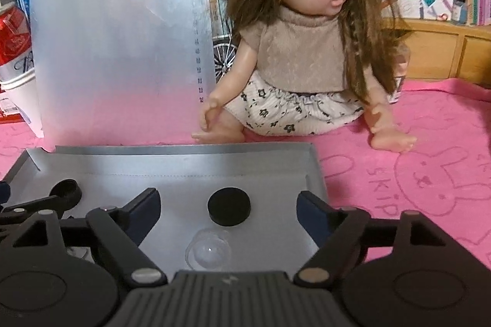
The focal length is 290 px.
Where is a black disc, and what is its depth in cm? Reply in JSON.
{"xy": [229, 207], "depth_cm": 21.6}
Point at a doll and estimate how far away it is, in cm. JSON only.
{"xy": [305, 40], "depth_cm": 25.1}
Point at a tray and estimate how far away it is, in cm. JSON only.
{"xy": [177, 158], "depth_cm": 24.4}
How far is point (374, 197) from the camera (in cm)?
21.2
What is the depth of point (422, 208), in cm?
19.3
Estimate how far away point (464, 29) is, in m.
0.278
